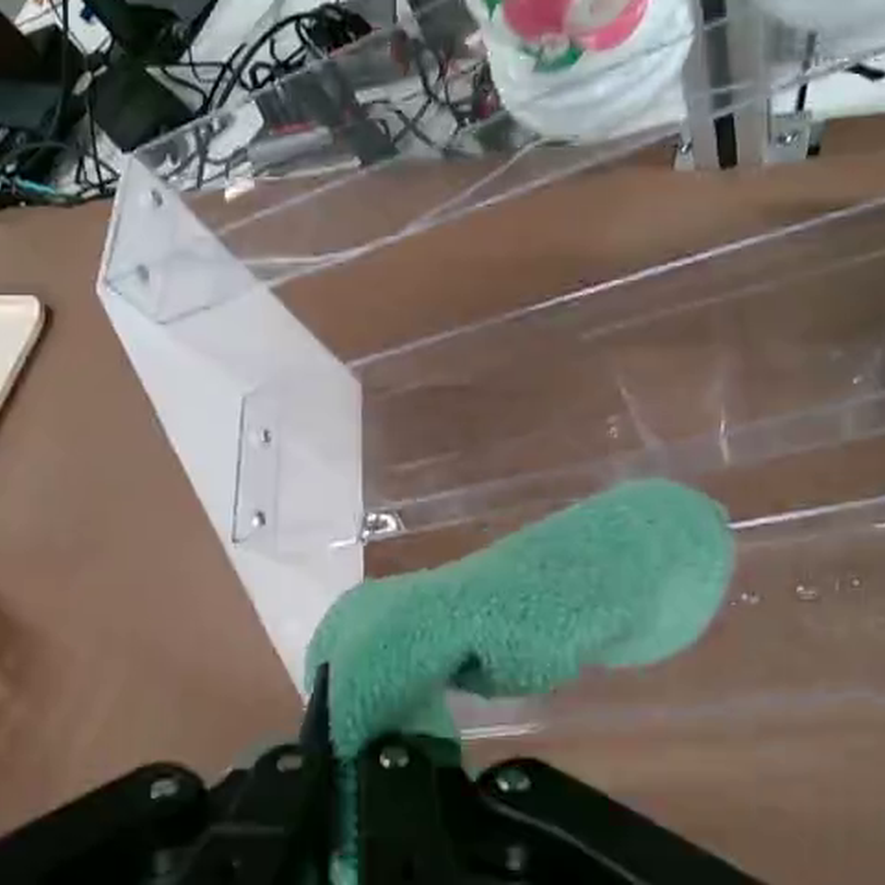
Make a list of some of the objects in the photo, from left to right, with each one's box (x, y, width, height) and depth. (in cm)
black power adapter: [88, 57, 106, 94]; 77.4 cm
black cable bundle: [203, 4, 169, 108]; 61.5 cm
black cable bundle: [367, 37, 125, 120]; 25.9 cm
white plastic bag: [466, 0, 227, 142]; 22.1 cm

